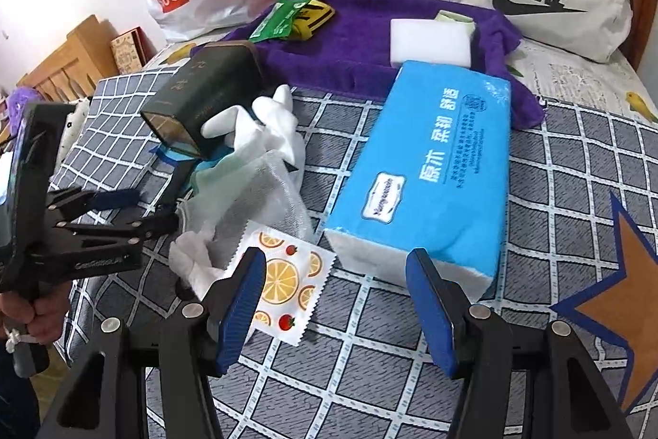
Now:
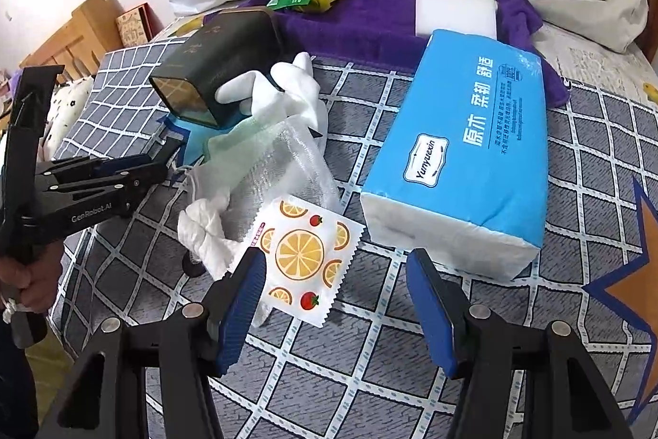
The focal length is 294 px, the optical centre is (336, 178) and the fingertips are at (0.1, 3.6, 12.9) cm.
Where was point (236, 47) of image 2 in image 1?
[220, 83]
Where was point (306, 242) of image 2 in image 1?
[282, 270]
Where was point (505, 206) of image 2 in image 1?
[459, 238]
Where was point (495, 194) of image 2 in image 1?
[450, 228]
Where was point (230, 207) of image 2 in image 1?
[215, 238]
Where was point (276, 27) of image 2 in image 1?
[258, 61]
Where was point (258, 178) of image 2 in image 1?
[240, 211]
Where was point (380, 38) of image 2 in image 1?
[353, 71]
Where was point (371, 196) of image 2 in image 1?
[333, 232]
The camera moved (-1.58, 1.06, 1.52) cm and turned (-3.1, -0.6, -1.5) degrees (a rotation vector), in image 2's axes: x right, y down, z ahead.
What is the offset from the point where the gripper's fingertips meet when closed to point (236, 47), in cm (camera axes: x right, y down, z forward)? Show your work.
Same point in image 1: (220, 83)
Lens distortion: too large to triangulate
Depth ~ 23.2 cm
Right of the camera ~ -8.9 cm
Down from the camera ~ -11.7 cm
Offset = (right, down, depth) - fingertips = (-8.9, -11.7, 23.2) - (0.1, 3.6, 12.9) = (-9.0, -15.3, 10.3) cm
Between the fingers? no
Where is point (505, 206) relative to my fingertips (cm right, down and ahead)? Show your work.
Same point in image 1: (459, 238)
Lens distortion: too large to triangulate
Depth ~ 11.0 cm
Right of the camera ~ 7.3 cm
Down from the camera ~ 1.2 cm
Offset = (right, down, depth) - fingertips = (7.3, 1.2, 11.0) - (0.1, 3.6, 12.9) = (7.2, -2.4, -1.9) cm
Between the fingers? no
